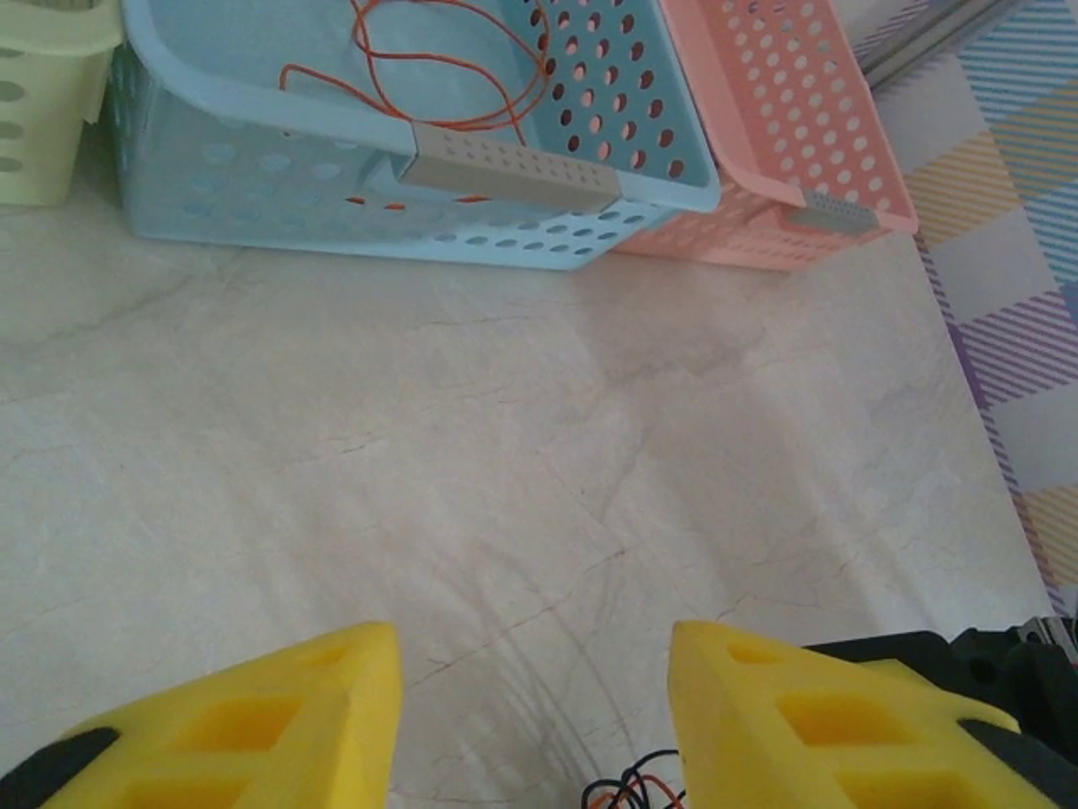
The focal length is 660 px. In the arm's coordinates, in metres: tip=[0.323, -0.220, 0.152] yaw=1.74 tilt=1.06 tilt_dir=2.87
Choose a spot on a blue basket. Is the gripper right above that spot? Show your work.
Blue basket: pixel (229, 159)
Spot straight below the gripper: (255, 693)
Offset right in the image ≈ -0.046 m
Offset up in the image ≈ 0.125 m
Image right, in the arm's axes = (cos(yaw), sin(yaw)) = (cos(1.74), sin(1.74)) = (-0.168, 0.986)
Image up, in the arm's axes = (-sin(yaw), cos(yaw)) = (-0.986, -0.168)
Move = offset right · image right + offset up · image up = -0.046 · (-0.168, 0.986) + 0.125 · (-0.986, -0.168) = (-0.116, -0.066) m
Target = tip + move = (0.323, -0.220) + (-0.116, -0.066) = (0.207, -0.286) m
Distance to move = √((-0.116)² + (-0.066)²) = 0.133 m
Lined up (within 0.02 m)? 0.133 ≥ 0.02, so no
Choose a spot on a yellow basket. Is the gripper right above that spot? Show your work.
Yellow basket: pixel (58, 42)
Spot straight below the gripper: (255, 693)
Offset right in the image ≈ -0.083 m
Offset up in the image ≈ 0.114 m
Image right, in the arm's axes = (cos(yaw), sin(yaw)) = (cos(1.74), sin(1.74)) = (-0.168, 0.986)
Image up, in the arm's axes = (-sin(yaw), cos(yaw)) = (-0.986, -0.168)
Move = offset right · image right + offset up · image up = -0.083 · (-0.168, 0.986) + 0.114 · (-0.986, -0.168) = (-0.098, -0.101) m
Target = tip + move = (0.323, -0.220) + (-0.098, -0.101) = (0.225, -0.321) m
Distance to move = √((-0.098)² + (-0.101)²) = 0.141 m
Lined up (within 0.02 m)? 0.141 ≥ 0.02, so no
